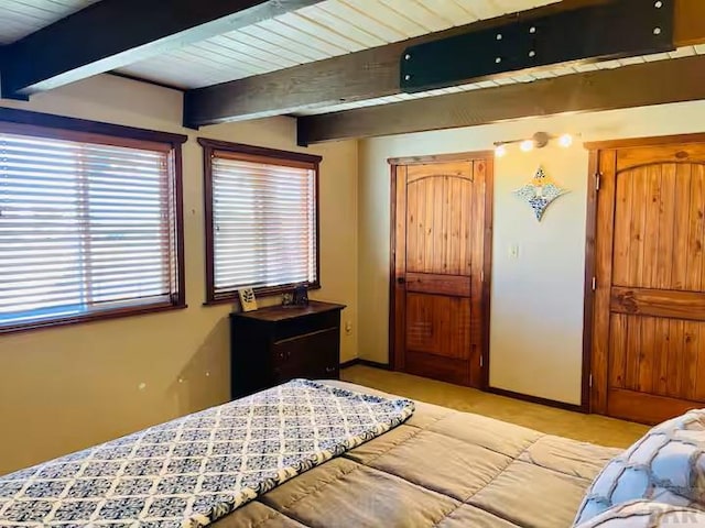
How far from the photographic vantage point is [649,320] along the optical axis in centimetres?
383

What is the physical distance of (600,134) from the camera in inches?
155

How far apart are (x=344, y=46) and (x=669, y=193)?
8.15 feet

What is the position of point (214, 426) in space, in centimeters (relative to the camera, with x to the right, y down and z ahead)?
(-53, 62, 207)

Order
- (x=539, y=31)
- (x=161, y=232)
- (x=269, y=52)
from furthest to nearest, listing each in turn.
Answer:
(x=161, y=232)
(x=269, y=52)
(x=539, y=31)

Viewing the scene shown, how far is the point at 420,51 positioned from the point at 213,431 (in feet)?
6.25

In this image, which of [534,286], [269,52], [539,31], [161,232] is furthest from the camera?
[534,286]

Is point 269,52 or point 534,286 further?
point 534,286

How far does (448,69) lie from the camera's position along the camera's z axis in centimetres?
241

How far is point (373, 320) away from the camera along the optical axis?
5.36 metres

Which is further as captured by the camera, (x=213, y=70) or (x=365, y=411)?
(x=213, y=70)

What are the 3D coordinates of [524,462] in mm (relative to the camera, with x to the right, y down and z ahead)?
(583, 672, 1829)

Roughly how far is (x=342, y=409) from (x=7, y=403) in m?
1.91

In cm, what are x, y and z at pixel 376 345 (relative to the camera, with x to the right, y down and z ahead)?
(24, 82, 538)

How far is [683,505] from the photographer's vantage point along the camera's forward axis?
45.7 inches

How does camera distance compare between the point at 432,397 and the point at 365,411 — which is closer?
the point at 365,411

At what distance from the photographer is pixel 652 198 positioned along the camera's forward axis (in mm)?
3762

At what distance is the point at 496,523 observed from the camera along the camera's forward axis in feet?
4.78

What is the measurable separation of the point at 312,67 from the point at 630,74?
1738mm

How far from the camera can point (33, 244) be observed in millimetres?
2957

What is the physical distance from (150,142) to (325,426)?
2.31 meters

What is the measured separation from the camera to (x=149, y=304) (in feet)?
11.7

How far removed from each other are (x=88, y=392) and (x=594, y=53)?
3176 mm
